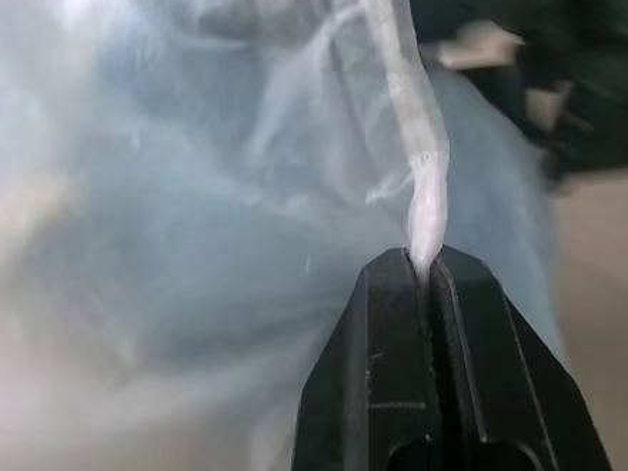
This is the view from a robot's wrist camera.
how about the point at (336, 112), is it farther than 6.1 cm from the camera
Answer: yes
What's the depth to the point at (484, 467)?
Answer: 5.7 cm
Estimate depth: the point at (331, 340).
Answer: 7.3 cm
need distance the point at (477, 394) to the point at (407, 150)
Answer: 4.9 cm
